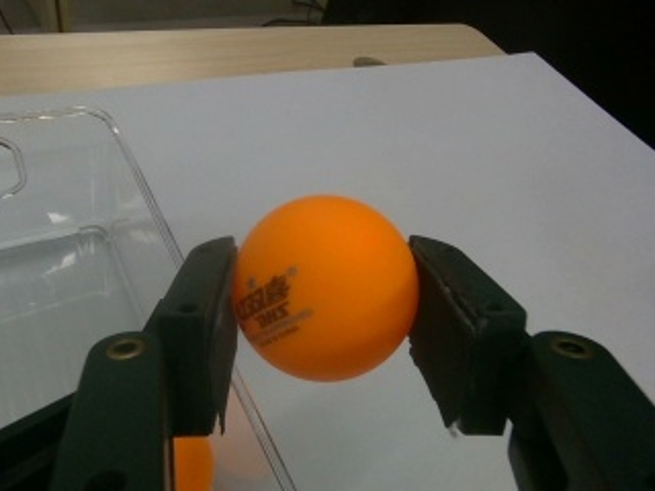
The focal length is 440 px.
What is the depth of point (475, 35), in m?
0.597
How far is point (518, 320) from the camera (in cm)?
6.6
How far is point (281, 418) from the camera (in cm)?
20.2
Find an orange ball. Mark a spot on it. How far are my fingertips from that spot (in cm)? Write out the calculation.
Where the fingertips would meet: at (319, 270), depth ≈ 11.2 cm
Orange ball: at (324, 277), depth ≈ 7.0 cm
Ahead = object depth - fingertip depth = 7.0 - 11.2 = -4.2 cm
Right of the fingertips ≈ -0.3 cm
Down from the fingertips ≈ -0.1 cm
Straight-line distance = √(ahead² + right² + down²) = √((-4.2)² + (-0.3)² + (-0.1)²) = 4.2 cm
